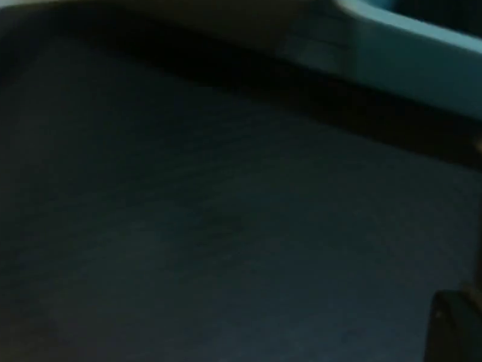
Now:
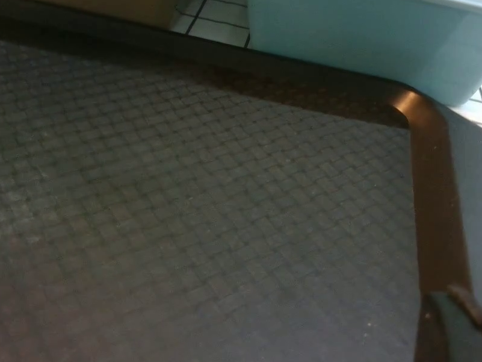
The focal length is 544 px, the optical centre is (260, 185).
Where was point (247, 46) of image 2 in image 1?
[349, 76]
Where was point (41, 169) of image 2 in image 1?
[169, 197]
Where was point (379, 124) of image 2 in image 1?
[457, 166]
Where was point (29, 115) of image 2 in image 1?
[159, 144]
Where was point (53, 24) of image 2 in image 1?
[179, 49]
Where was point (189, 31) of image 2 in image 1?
[297, 55]
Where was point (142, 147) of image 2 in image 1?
[249, 180]
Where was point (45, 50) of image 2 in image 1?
[172, 76]
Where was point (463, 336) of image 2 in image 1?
on the gripper
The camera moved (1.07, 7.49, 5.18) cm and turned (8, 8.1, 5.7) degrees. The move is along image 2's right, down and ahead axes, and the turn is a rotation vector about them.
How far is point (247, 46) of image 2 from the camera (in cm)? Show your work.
Same point in image 1: (349, 76)
Lens distortion: small
With the camera's turn undone = (349, 76) rotated by (-8, -8.1, -5.7) degrees = (263, 150)
Shift in y = 150 − 46 = 104 px
Pixels from centre = 150 − 185 = -35 px
Depth = (focal length × move down − pixels from centre × move ahead) / shift = (544 × 7.49 − (-35) × 5.18) / 104 = (4074.56 − (-181.3)) / 104 = 4255.86 / 104 = 40.9 cm
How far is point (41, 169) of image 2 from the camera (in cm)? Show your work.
Same point in image 1: (169, 197)
Lens distortion: small
With the camera's turn undone = (169, 197) rotated by (-8, -8.1, -5.7) degrees = (91, 289)
Shift in y = 289 − 169 = 120 px
Pixels from centre = 289 − 185 = 104 px
Depth = (focal length × move down − pixels from centre × move ahead) / shift = (544 × 7.49 − 104 × 5.18) / 120 = (4074.56 − 538.72) / 120 = 3535.84 / 120 = 29.5 cm
